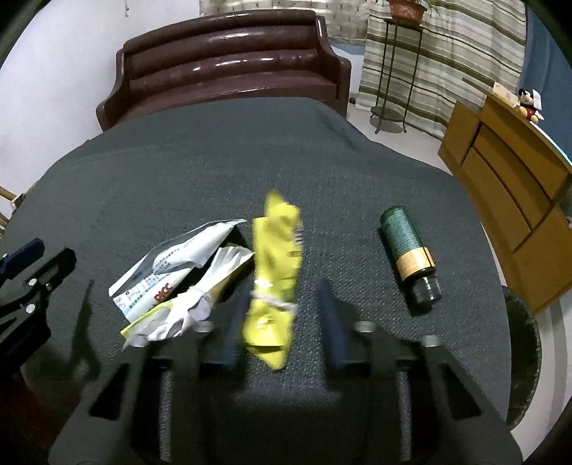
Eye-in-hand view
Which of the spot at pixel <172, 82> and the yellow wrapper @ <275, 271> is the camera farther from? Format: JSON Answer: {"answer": "spot at pixel <172, 82>"}
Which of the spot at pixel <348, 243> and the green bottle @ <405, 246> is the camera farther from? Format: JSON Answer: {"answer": "spot at pixel <348, 243>"}
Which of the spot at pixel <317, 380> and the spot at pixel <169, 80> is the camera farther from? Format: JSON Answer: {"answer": "spot at pixel <169, 80>"}
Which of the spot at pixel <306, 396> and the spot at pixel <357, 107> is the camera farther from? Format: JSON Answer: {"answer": "spot at pixel <357, 107>"}
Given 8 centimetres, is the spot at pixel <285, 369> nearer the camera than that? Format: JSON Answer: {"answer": false}
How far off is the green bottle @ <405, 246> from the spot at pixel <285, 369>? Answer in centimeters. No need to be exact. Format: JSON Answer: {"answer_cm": 10}
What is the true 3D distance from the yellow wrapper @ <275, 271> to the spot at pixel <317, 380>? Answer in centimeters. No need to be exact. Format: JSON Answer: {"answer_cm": 6}
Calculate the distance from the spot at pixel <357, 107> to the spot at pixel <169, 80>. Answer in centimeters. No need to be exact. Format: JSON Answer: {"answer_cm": 167}
